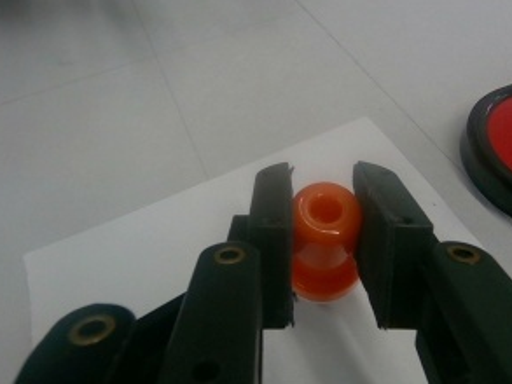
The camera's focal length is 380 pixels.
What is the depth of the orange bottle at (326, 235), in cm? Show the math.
Physical span ~ 3.0 cm
Edges: (325, 301), (328, 184)
Span in the image = sqrt((328 - 325)**2 + (301 - 184)**2) = 117 px
Distance = focal length * physical span / span in the image = 380 * 3.0 / 117 = 9.7 cm
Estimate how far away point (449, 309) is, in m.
0.060
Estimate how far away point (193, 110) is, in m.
0.182
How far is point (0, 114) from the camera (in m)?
0.188
